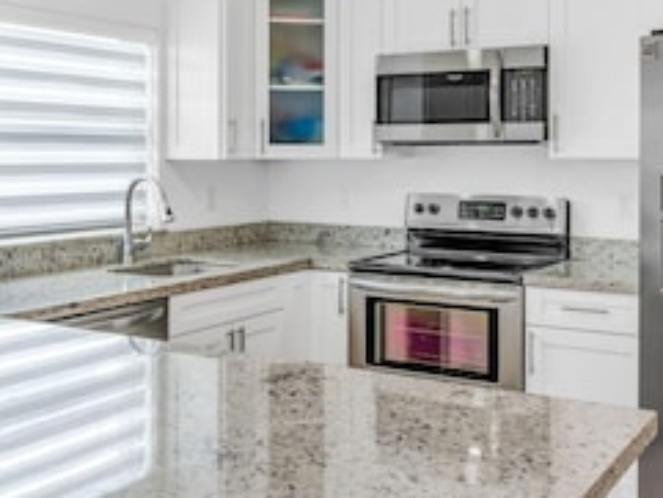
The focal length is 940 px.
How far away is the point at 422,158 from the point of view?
15.2ft

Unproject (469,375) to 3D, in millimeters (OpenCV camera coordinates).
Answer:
(532, 486, 3841)

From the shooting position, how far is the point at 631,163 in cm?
414

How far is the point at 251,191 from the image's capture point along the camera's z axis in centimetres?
498

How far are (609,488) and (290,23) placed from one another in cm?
333

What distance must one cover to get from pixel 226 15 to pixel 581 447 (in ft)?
10.2

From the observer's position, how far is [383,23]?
4.23 metres

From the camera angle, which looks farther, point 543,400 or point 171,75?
point 171,75

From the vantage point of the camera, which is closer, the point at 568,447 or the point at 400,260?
the point at 568,447

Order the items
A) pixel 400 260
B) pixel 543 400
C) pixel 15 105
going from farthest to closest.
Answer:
pixel 400 260, pixel 15 105, pixel 543 400

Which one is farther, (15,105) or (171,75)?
(171,75)

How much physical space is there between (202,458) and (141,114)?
9.95ft

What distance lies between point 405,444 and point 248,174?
3526 mm

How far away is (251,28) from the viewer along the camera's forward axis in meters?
4.35

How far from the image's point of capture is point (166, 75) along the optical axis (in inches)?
170

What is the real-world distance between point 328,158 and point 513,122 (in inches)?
37.9

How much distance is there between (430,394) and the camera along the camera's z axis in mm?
1843

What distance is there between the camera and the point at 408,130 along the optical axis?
4165 mm

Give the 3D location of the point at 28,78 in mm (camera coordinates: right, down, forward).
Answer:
(-1209, -681, 3627)

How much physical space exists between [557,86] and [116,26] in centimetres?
190

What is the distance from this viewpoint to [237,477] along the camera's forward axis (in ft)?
4.51

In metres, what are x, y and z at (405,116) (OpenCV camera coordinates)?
(0.32, -0.60, 4.18)

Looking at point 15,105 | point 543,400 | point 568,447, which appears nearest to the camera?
point 568,447
